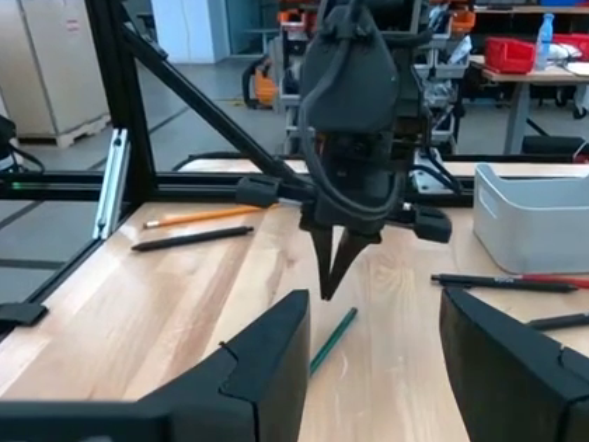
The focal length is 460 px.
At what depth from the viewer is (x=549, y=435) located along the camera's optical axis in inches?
2.29

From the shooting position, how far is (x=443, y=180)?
2.068ft

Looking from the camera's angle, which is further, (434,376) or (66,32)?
(66,32)

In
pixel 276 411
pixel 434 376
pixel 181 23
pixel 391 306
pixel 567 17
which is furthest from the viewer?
pixel 181 23

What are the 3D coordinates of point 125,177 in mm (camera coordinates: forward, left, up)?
(641, 229, 59)

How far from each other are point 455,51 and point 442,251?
176.1 cm

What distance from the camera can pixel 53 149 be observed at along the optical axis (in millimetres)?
3687

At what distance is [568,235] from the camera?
1.414 ft

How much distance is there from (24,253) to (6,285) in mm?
292

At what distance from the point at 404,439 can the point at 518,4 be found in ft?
13.041

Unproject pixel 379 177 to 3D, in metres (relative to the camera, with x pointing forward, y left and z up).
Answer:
(0.324, -0.062, 0.031)

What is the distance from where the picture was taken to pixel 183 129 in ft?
12.421

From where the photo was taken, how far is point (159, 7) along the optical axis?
5065mm

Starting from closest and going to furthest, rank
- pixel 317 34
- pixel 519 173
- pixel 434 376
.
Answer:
pixel 317 34 < pixel 434 376 < pixel 519 173

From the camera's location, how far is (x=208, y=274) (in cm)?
49.6

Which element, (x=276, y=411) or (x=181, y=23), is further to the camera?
(x=181, y=23)

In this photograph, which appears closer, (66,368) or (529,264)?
(66,368)

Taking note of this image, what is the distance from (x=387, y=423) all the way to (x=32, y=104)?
12.986 ft

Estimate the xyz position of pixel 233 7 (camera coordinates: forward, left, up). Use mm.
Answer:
(5102, 660, 2352)

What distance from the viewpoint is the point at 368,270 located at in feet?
1.599

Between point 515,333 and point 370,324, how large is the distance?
341mm

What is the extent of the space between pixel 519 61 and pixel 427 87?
42.2cm

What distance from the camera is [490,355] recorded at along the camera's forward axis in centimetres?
7.5
